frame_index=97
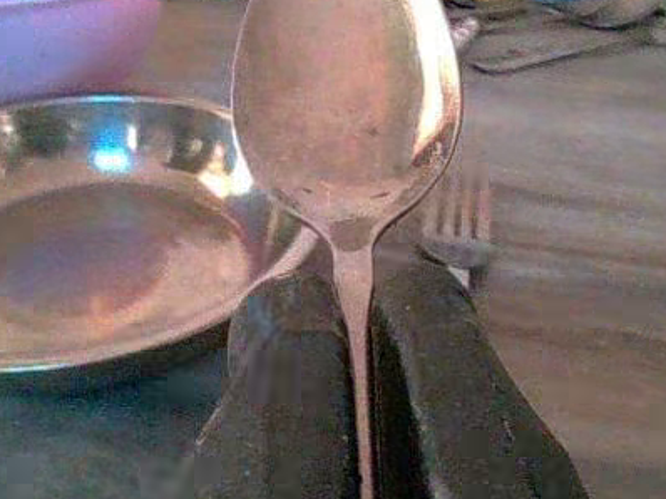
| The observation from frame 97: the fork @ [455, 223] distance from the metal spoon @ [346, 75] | 9.7 centimetres |
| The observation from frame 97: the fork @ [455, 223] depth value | 21.9 centimetres |
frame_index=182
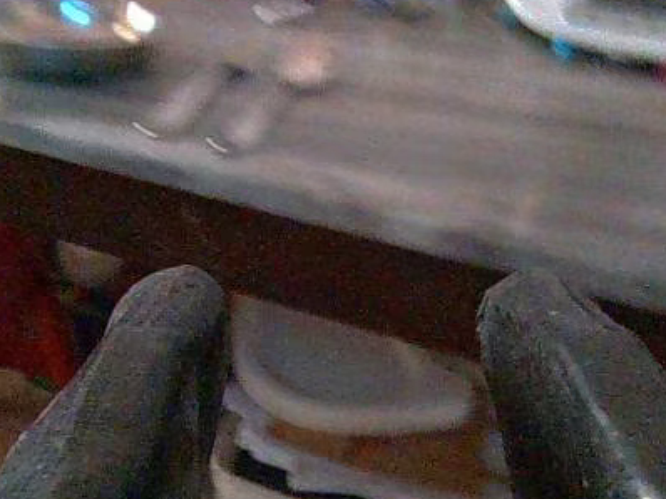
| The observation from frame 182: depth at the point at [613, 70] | 59.8 centimetres |
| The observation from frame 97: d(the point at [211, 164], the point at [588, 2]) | 33.0 centimetres |
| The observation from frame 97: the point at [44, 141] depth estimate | 22.5 centimetres |
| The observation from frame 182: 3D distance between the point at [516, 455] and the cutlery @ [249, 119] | 32.5 centimetres |
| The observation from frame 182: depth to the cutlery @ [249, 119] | 38.8 centimetres |
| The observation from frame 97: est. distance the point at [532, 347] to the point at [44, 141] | 16.9 centimetres |
